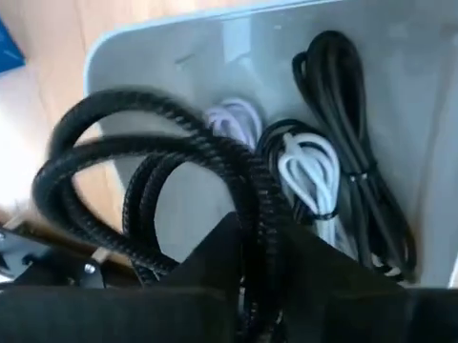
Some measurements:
left or right the tray at pixel column 449, row 113: Right.
TCP to the tray at pixel column 449, row 113 along tool axis: 7cm.
gripper-frame vertical shift to the tray at pixel column 449, row 113: Up by 3cm.
end effector tip to the stretch at pixel column 263, row 224 distance: 2cm.
